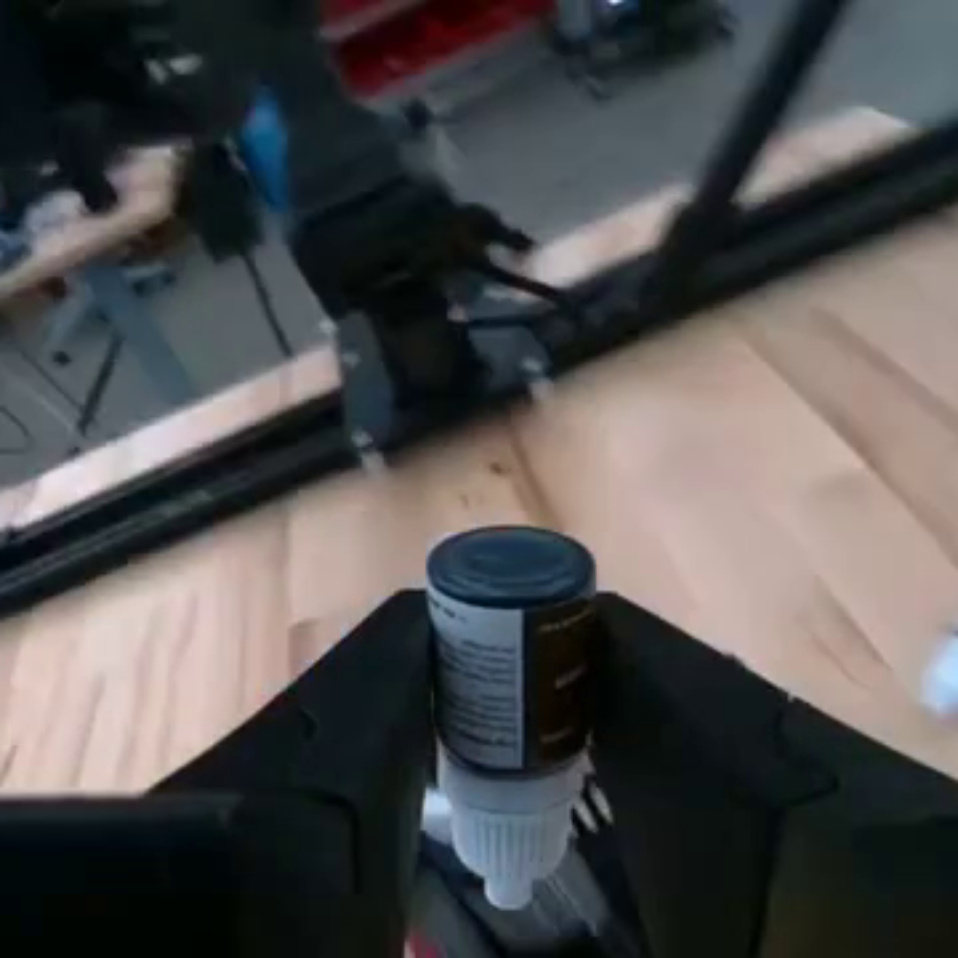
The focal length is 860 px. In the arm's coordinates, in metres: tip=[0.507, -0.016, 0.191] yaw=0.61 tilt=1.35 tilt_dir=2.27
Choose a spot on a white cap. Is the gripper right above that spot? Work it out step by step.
White cap: at (490, 839)
Where the gripper would land: (512, 636)
Offset right in the image ~ -0.009 m
Offset up in the image ~ -0.018 m
Image right, in the arm's axes = (cos(yaw), sin(yaw)) = (cos(0.61), sin(0.61)) = (0.820, 0.573)
Image up, in the arm's axes = (-sin(yaw), cos(yaw)) = (-0.573, 0.820)
Move = offset right * image right + offset up * image up = -0.009 * (0.820, 0.573) + (-0.018) * (-0.573, 0.820) = (0.003, -0.020) m
Target = tip + move = (0.507, -0.016) + (0.003, -0.020) = (0.510, -0.036) m
Length of the move = sqrt(0.003**2 + (-0.020)**2) = 0.02022 m
Lined up (within 0.02 m)? 0.02022 >= 0.02, so no
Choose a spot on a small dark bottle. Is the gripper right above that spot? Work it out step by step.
Small dark bottle: at (504, 663)
Where the gripper would land: (512, 636)
Offset right in the image ~ 0.002 m
Offset up in the image ~ -0.013 m
Image right, in the arm's axes = (cos(yaw), sin(yaw)) = (cos(0.61), sin(0.61)) = (0.820, 0.573)
Image up, in the arm's axes = (-sin(yaw), cos(yaw)) = (-0.573, 0.820)
Move = offset right * image right + offset up * image up = 0.002 * (0.820, 0.573) + (-0.013) * (-0.573, 0.820) = (0.009, -0.010) m
Target = tip + move = (0.507, -0.016) + (0.009, -0.010) = (0.516, -0.026) m
Length of the move = sqrt(0.009**2 + (-0.010)**2) = 0.013 m
Lined up (within 0.02 m)? 0.013 < 0.02, so yes
